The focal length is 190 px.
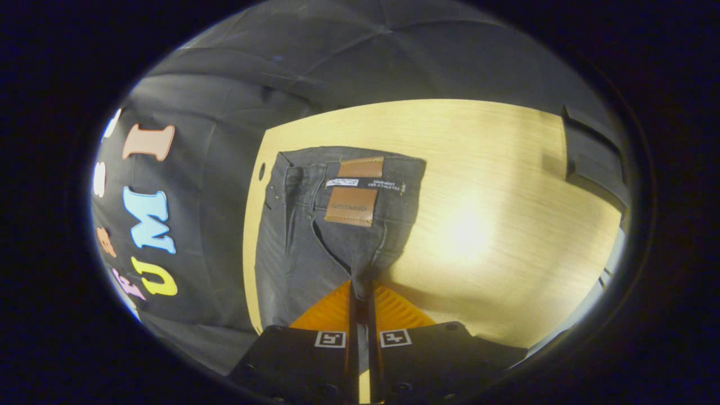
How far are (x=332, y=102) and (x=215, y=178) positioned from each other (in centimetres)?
60.3

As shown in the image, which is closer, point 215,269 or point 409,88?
point 409,88

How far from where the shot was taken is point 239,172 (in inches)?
26.92

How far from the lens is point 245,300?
38.28 inches

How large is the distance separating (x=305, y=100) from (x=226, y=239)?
81.7 centimetres

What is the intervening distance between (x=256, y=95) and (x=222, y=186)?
0.477 m

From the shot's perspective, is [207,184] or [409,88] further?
[207,184]

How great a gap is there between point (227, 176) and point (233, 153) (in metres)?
0.117

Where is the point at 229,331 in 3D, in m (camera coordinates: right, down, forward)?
(-0.988, 0.982, 0.908)

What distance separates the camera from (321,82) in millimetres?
445

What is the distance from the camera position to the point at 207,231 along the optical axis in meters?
0.667

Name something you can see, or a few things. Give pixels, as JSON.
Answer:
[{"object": "dark jeans", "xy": [315, 236]}, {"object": "waist", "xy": [349, 180]}]

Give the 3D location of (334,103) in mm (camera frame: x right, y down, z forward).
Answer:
(-81, -511, 585)

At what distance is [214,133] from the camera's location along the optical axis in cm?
51.0

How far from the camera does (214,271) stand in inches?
29.71

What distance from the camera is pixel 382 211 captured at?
0.439 feet

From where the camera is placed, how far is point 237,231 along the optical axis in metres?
0.787

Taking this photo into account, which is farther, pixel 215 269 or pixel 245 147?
pixel 215 269
